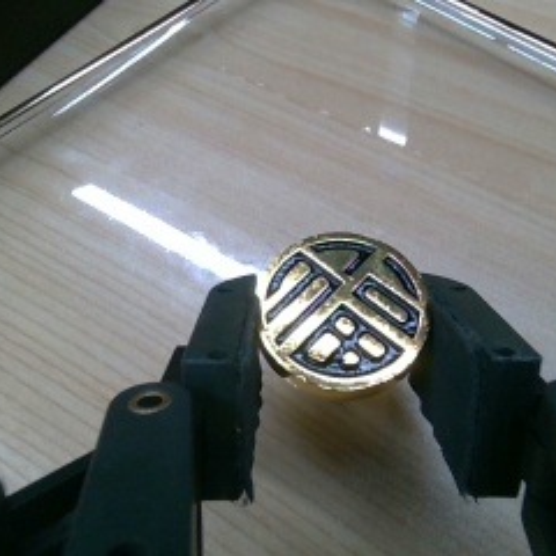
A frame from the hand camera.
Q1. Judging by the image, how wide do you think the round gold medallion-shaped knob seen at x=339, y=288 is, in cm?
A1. 2.7

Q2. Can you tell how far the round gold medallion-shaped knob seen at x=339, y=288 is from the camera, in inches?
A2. 3.3

